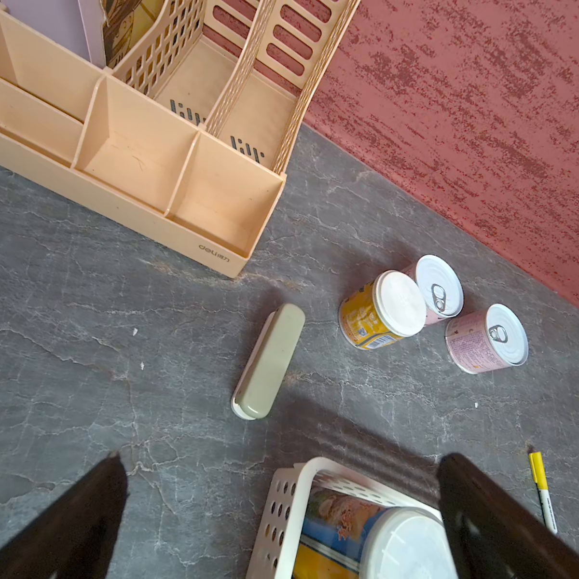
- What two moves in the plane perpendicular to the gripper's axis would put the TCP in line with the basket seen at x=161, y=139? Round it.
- left: 4in / up: 3in
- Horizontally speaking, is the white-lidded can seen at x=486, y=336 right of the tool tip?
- yes
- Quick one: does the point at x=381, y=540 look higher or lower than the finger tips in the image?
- lower
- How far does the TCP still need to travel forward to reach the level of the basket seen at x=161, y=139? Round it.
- 10in
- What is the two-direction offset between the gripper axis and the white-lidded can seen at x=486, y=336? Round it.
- right: 10in / down: 6in
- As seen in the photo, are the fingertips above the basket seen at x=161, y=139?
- no
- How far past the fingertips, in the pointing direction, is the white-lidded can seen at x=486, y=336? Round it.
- 11in
